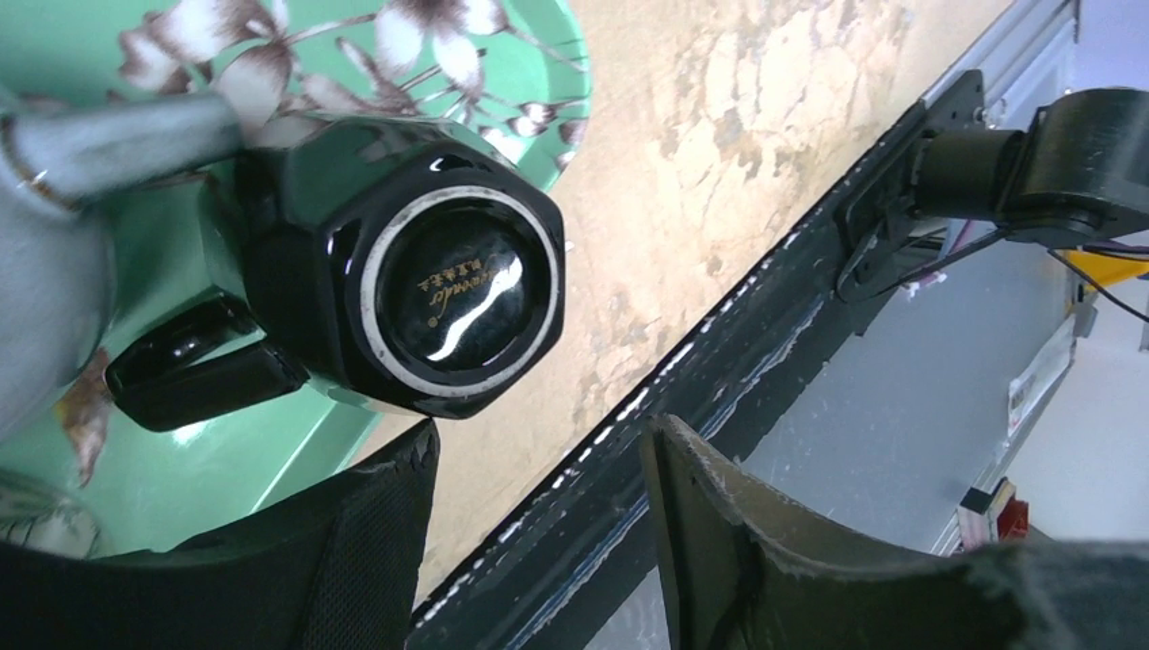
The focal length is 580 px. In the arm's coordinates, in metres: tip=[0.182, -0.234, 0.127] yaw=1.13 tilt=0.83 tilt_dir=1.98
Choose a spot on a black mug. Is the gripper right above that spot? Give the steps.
Black mug: at (400, 236)
Spot straight below the gripper: (398, 335)
Offset right in the image ~ -0.036 m
Offset up in the image ~ 0.050 m
Image right, in the arm's axes = (cos(yaw), sin(yaw)) = (cos(1.13), sin(1.13)) = (0.427, 0.904)
Image up, in the arm's axes = (-sin(yaw), cos(yaw)) = (-0.904, 0.427)
Move = offset right * image right + offset up * image up = -0.036 * (0.427, 0.904) + 0.050 * (-0.904, 0.427) = (-0.061, -0.011) m
Target = tip + move = (0.182, -0.234) + (-0.061, -0.011) = (0.121, -0.245) m
Length of the move = sqrt((-0.061)**2 + (-0.011)**2) = 0.062 m
Lined up (within 0.02 m)? 0.062 >= 0.02, so no
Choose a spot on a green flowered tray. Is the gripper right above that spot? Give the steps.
Green flowered tray: at (472, 61)
Spot straight below the gripper: (398, 335)
Offset right in the image ~ 0.033 m
Offset up in the image ~ 0.107 m
Image right, in the arm's axes = (cos(yaw), sin(yaw)) = (cos(1.13), sin(1.13)) = (0.427, 0.904)
Image up, in the arm's axes = (-sin(yaw), cos(yaw)) = (-0.904, 0.427)
Move = offset right * image right + offset up * image up = 0.033 * (0.427, 0.904) + 0.107 * (-0.904, 0.427) = (-0.083, 0.076) m
Target = tip + move = (0.182, -0.234) + (-0.083, 0.076) = (0.099, -0.158) m
Length of the move = sqrt((-0.083)**2 + 0.076**2) = 0.113 m
Lined up (within 0.02 m)? 0.113 >= 0.02, so no
